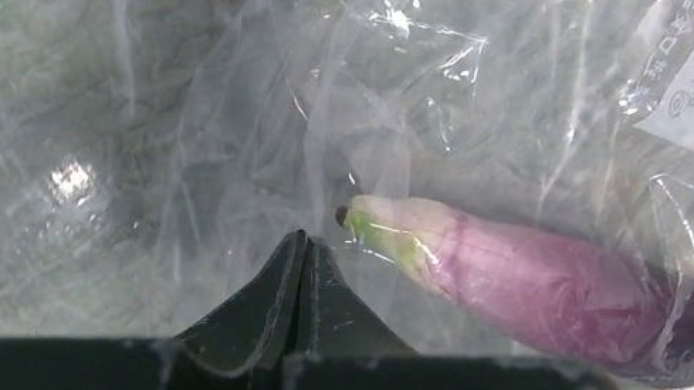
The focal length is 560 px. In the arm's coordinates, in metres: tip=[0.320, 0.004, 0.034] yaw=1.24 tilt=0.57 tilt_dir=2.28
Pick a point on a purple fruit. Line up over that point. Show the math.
Purple fruit: pixel (569, 298)
Spot straight below the gripper: (285, 208)
Error right in the image ≈ 0.091 m
Error up in the image ≈ -0.033 m
Image right, in the arm's axes = (cos(yaw), sin(yaw)) = (cos(1.24), sin(1.24)) = (0.325, 0.946)
Image up, in the arm's axes = (-sin(yaw), cos(yaw)) = (-0.946, 0.325)
Move = error right × image right + error up × image up = 0.091 × (0.325, 0.946) + (-0.033) × (-0.946, 0.325) = (0.061, 0.075) m
Goal = tip + move = (0.320, 0.004) + (0.061, 0.075) = (0.381, 0.079) m
Distance to move = √(0.061² + 0.075²) = 0.097 m
Lined up already (within 0.02 m)? 0.097 ≥ 0.02, so no
